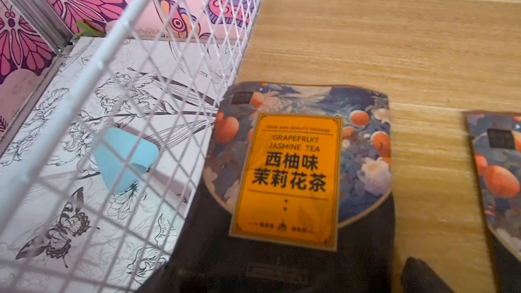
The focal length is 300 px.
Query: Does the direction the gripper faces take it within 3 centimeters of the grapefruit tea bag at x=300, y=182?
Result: yes
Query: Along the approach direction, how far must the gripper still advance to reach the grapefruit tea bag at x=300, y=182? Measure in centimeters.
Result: around 3.0 centimeters
